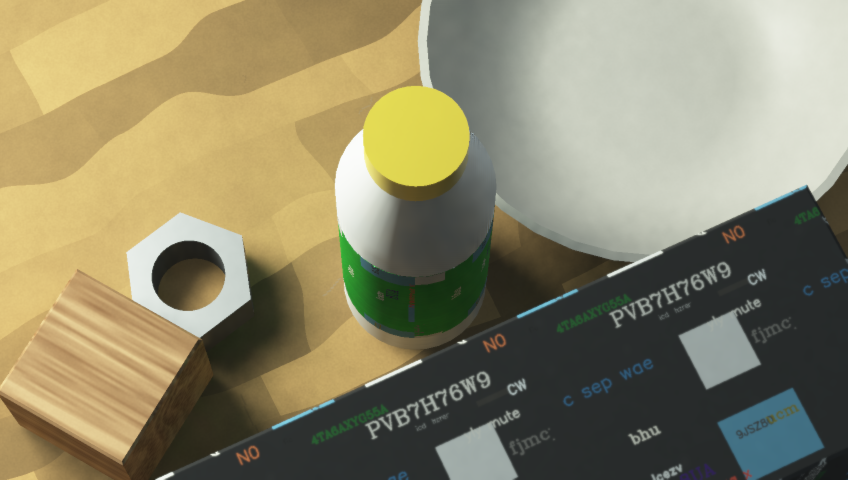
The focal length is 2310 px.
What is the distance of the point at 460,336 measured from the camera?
77.7 centimetres

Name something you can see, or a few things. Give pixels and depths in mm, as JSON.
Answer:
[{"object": "nut", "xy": [194, 245], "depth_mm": 770}]

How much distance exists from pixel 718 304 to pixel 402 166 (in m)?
0.181

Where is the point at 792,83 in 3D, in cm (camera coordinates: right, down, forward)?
(12.7, -5.4, 79.4)

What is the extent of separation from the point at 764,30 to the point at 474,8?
0.334 feet

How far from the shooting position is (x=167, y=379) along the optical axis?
72.3cm

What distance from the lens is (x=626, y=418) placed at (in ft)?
1.549

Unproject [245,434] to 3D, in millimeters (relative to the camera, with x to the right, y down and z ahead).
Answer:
(-59, 65, 766)

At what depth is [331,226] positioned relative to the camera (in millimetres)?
788

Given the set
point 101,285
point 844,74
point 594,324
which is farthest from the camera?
point 844,74

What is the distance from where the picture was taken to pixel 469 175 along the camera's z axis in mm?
668

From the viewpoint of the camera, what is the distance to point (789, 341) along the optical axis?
1.566 feet

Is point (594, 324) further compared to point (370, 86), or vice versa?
point (370, 86)

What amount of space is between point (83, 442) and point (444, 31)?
0.186 m

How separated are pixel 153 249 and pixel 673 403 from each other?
0.324m

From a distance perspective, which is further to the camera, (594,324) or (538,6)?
(538,6)

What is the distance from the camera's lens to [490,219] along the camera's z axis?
0.690 m

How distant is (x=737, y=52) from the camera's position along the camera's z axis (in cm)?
80.4
